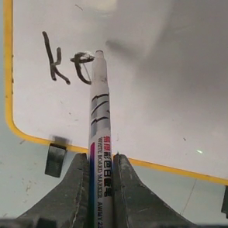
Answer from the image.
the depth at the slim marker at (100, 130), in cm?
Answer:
13.7 cm.
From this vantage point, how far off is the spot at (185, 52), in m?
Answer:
0.199 m.
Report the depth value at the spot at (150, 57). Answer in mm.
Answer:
204 mm.
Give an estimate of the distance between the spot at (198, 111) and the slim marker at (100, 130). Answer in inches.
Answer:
4.2 in.
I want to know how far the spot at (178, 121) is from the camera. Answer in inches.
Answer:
9.1 in.
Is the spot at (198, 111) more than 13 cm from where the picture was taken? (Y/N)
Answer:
Y.
